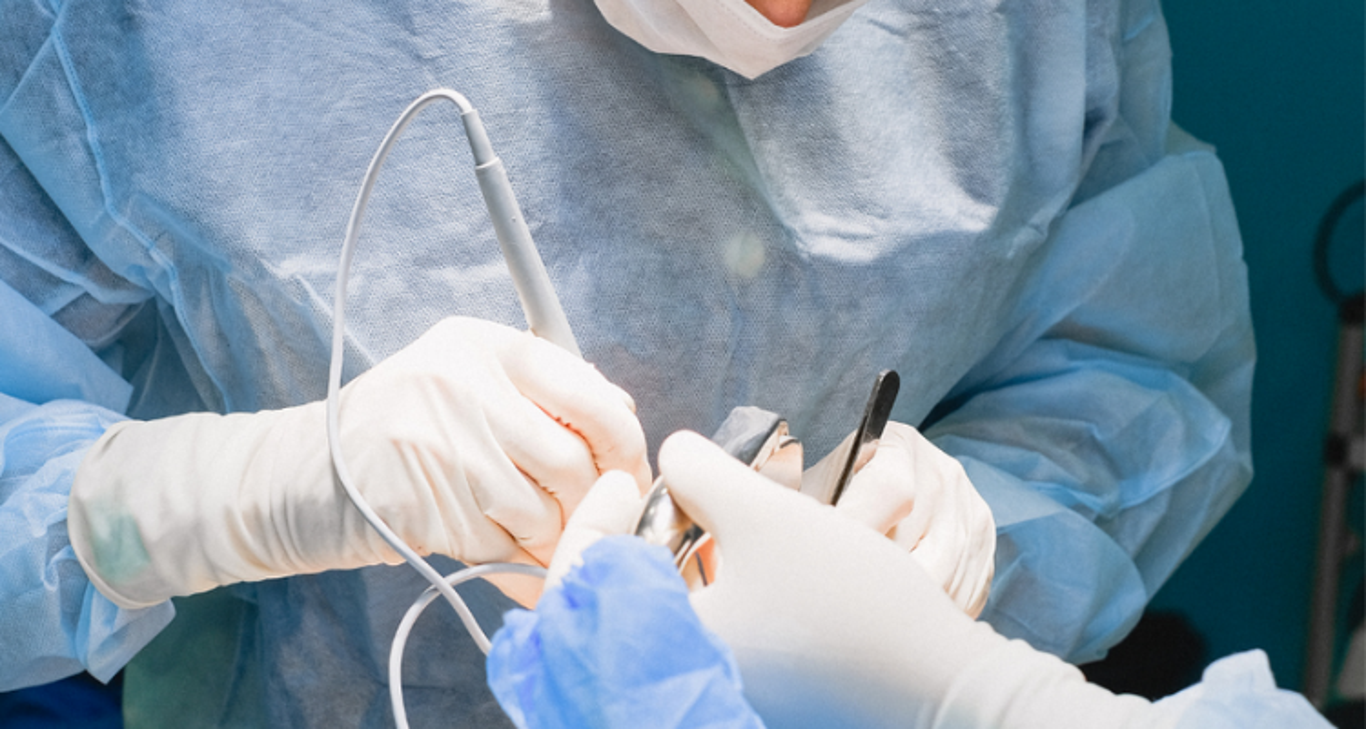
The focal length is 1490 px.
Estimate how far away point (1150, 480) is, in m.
0.871
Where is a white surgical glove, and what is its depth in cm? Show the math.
Position in the image: (407, 454)
Endpoints: (73, 531), (631, 410)
Apparent span = √((631 − 73)² + (531 − 410)²) = 571 px
Actual span ≈ 25.0 cm
Distance = focal length × actual span ÷ apparent span = 1490 × 25.0 ÷ 571 = 65.2 cm
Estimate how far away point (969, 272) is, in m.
0.790
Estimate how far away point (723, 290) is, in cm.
75.0
